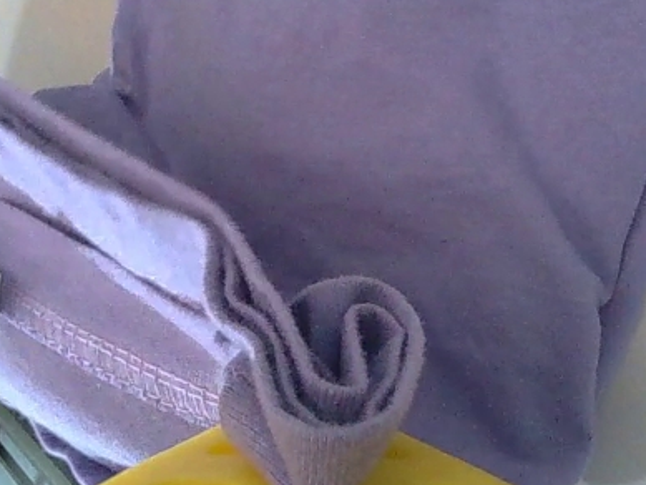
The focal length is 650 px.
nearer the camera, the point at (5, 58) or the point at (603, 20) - The point at (603, 20)
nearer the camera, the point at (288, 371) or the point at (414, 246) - The point at (288, 371)
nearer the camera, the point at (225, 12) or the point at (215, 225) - The point at (215, 225)
